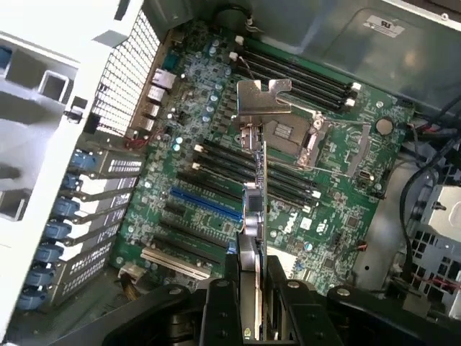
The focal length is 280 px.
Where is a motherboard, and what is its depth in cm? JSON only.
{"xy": [332, 153], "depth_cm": 34.2}
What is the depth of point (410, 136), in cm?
34.0
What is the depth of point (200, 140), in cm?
34.3
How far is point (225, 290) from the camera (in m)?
0.10
